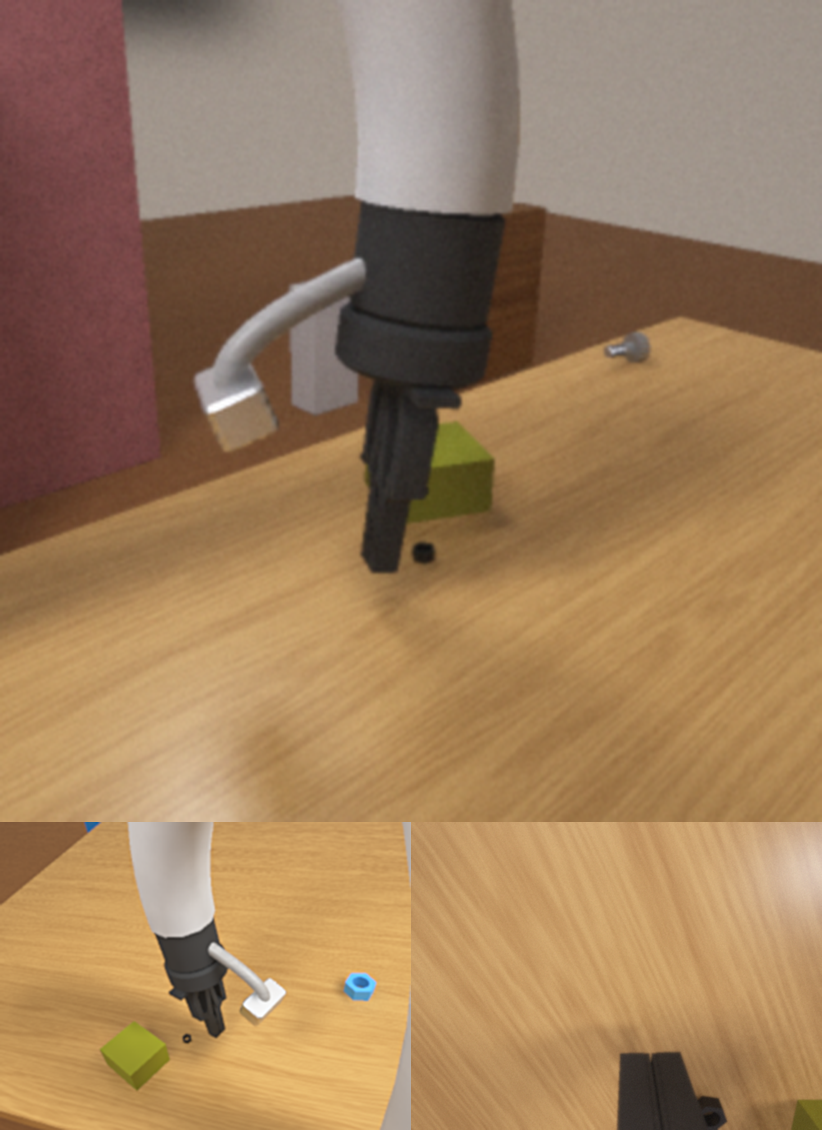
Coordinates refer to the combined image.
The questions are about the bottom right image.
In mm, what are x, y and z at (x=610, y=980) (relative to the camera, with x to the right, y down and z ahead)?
(-2, 2, 118)

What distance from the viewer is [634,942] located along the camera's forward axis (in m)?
0.112

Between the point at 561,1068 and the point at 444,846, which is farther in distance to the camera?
the point at 561,1068

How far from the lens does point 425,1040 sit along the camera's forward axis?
0.130 meters

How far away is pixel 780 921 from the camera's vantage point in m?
0.108

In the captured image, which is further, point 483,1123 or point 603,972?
point 483,1123

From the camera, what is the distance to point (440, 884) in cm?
10.7

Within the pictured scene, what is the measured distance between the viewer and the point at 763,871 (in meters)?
0.103

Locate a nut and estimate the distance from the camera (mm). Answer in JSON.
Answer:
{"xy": [713, 1117], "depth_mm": 136}

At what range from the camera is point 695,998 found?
0.119m

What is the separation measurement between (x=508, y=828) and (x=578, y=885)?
1.13 inches

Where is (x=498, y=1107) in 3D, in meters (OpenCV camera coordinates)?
(-0.055, 0.061, 0.141)

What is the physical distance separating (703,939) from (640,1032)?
45 millimetres

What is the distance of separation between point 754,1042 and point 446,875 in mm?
134

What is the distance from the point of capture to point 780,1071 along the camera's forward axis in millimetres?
130

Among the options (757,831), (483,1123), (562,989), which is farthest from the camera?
(483,1123)

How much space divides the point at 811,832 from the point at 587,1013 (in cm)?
10.0

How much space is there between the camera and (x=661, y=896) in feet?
0.348
